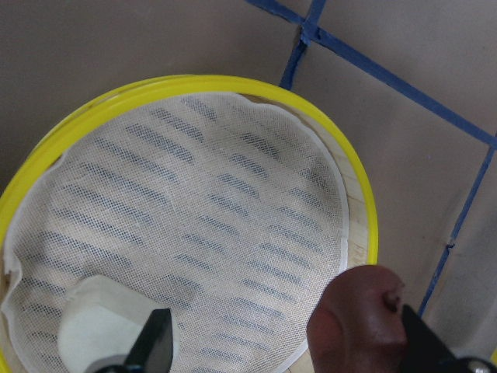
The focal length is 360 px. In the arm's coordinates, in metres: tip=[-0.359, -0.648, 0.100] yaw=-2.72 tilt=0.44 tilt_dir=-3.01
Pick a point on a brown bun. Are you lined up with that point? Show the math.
Brown bun: at (357, 318)
Going straight down, the gripper lands at: (219, 251)
Error right in the image ≈ 0.021 m
Error up in the image ≈ 0.009 m (measured in the arm's xy plane; from this camera angle, the point appears below the landing spot)
Image right, in the arm's axes = (cos(yaw), sin(yaw)) = (cos(-2.72), sin(-2.72)) = (-0.912, -0.409)
Image up, in the arm's axes = (-sin(yaw), cos(yaw)) = (0.409, -0.912)
Move = error right × image right + error up × image up = 0.021 × (-0.912, -0.409) + 0.009 × (0.409, -0.912) = (-0.015, -0.017) m
Goal = tip + move = (-0.359, -0.648) + (-0.015, -0.017) = (-0.374, -0.665) m
Distance to move = √((-0.015)² + (-0.017)²) = 0.023 m
Lined up (within 0.02 m)? 0.023 ≥ 0.02, so no
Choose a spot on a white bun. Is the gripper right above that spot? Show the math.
White bun: at (102, 326)
Going straight down, the gripper lands at: (219, 251)
Error right in the image ≈ -0.074 m
Error up in the image ≈ -0.030 m
Image right, in the arm's axes = (cos(yaw), sin(yaw)) = (cos(-2.72), sin(-2.72)) = (-0.912, -0.409)
Image up, in the arm's axes = (-sin(yaw), cos(yaw)) = (0.409, -0.912)
Move = error right × image right + error up × image up = -0.074 × (-0.912, -0.409) + (-0.030) × (0.409, -0.912) = (0.055, 0.058) m
Goal = tip + move = (-0.359, -0.648) + (0.055, 0.058) = (-0.304, -0.590) m
Distance to move = √(0.055² + 0.058²) = 0.080 m
Lined up (within 0.02 m)? 0.080 ≥ 0.02, so no
